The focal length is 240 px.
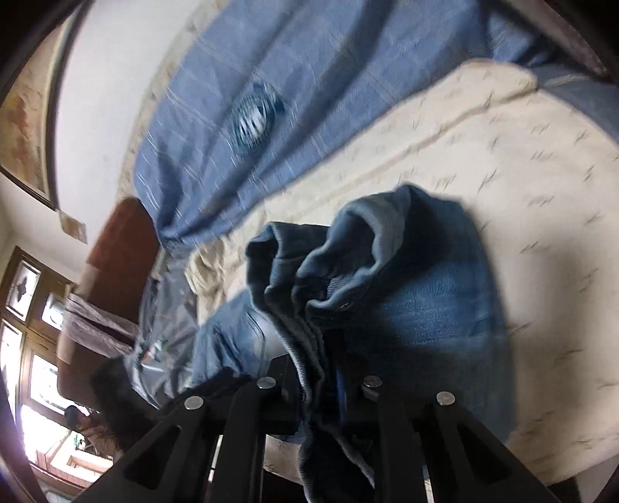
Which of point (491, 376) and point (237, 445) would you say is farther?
point (491, 376)

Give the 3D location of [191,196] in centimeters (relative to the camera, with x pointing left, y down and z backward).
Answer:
(34.9, -21.5, -58.6)

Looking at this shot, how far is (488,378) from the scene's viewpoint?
102mm

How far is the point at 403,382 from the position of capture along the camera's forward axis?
129 mm

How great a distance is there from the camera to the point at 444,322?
0.426 feet

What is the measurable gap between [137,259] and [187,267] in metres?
0.596

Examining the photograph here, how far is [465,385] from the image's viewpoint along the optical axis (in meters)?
0.108

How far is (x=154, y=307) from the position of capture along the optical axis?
2.046 ft

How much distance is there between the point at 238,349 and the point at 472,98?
462 millimetres

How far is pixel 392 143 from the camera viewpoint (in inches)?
11.10

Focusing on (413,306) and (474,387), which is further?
(413,306)

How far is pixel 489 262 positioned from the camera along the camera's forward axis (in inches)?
5.63

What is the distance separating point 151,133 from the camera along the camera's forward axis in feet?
1.558

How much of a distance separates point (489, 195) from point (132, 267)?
47.46 inches

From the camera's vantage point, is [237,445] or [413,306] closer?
[237,445]

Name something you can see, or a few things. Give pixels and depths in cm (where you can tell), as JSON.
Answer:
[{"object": "jeans", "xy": [406, 302], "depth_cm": 14.9}, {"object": "sheet", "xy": [522, 163]}]

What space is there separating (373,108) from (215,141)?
0.364m

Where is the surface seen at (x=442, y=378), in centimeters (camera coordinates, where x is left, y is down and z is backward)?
(-7.7, 6.4, -11.7)
